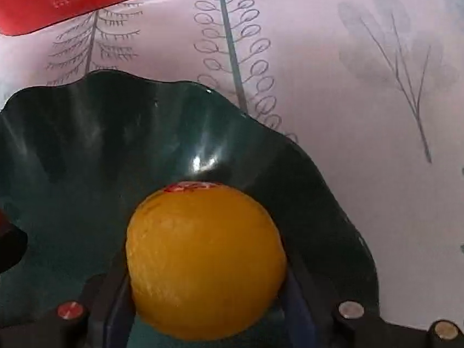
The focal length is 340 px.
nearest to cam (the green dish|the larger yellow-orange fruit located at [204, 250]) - the larger yellow-orange fruit
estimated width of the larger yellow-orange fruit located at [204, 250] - 4.6 centimeters
